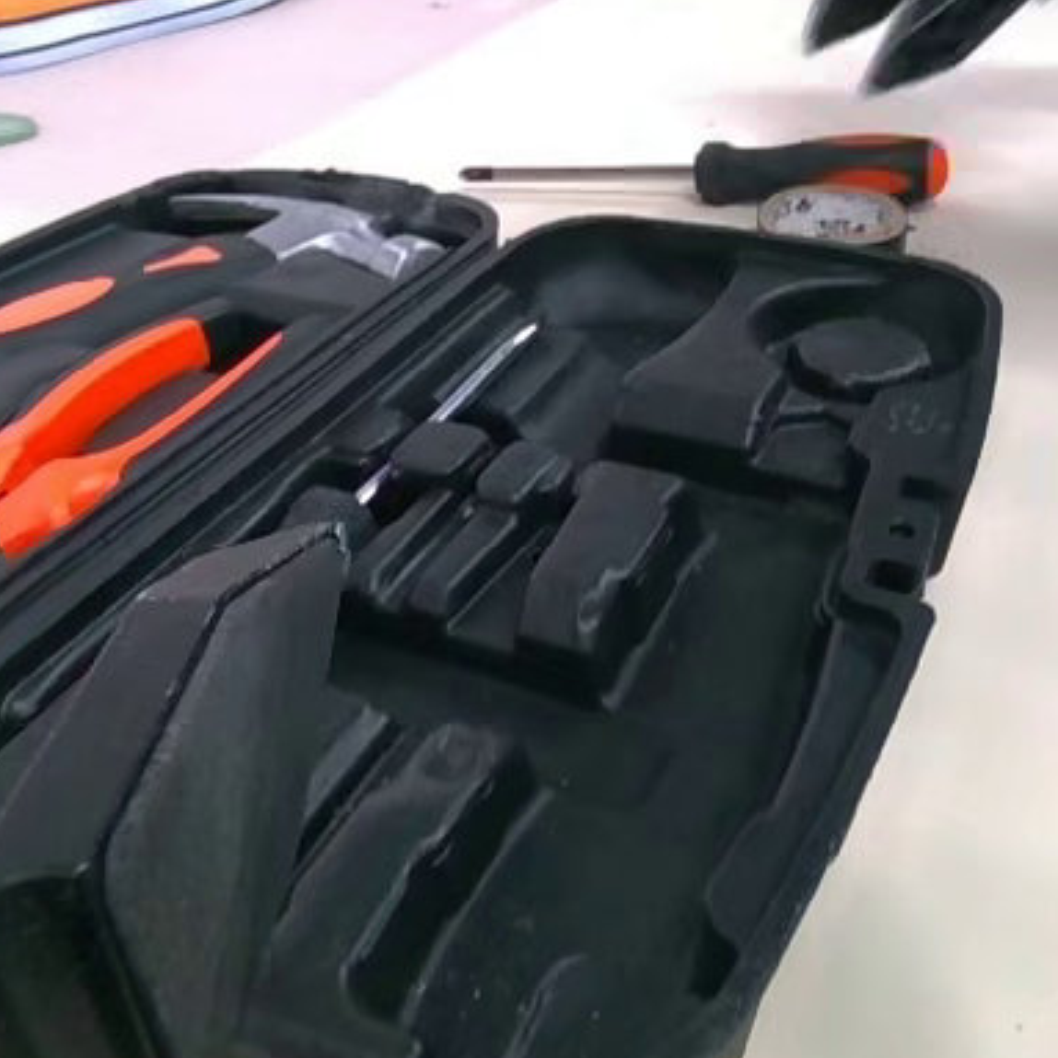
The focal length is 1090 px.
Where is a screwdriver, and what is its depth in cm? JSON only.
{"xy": [890, 164], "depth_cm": 37.5}
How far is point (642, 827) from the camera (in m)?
0.174
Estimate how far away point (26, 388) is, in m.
0.259
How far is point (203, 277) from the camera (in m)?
0.304
